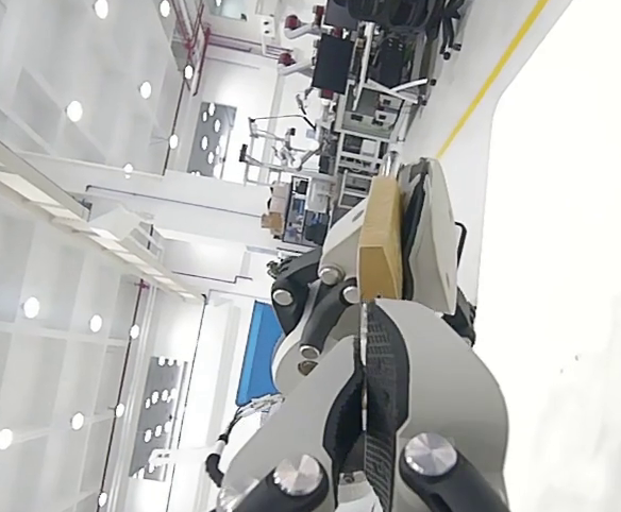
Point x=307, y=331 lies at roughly 20.4 centimeters from the camera.
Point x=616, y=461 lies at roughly 30.2 centimeters from the camera.
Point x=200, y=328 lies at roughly 622.2 centimeters from the camera.
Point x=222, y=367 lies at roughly 610.4 centimeters from the camera.
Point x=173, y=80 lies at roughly 630.2 centimeters from the camera.
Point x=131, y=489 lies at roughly 565.5 centimeters from the camera.
